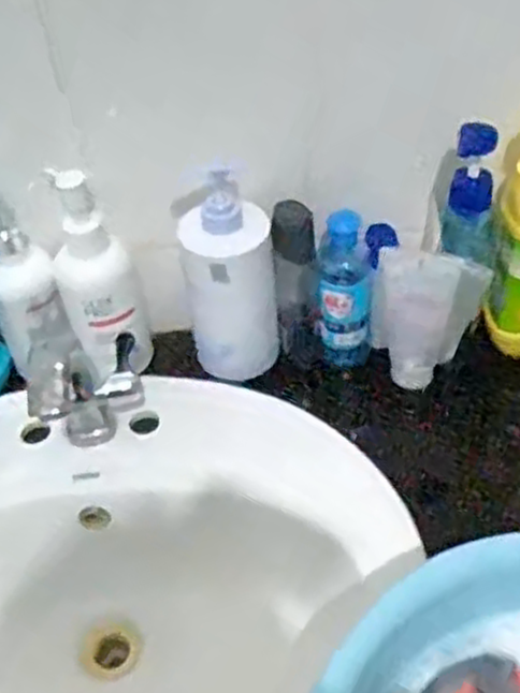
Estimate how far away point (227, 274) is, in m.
0.708
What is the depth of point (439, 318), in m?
0.717
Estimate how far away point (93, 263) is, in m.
0.708
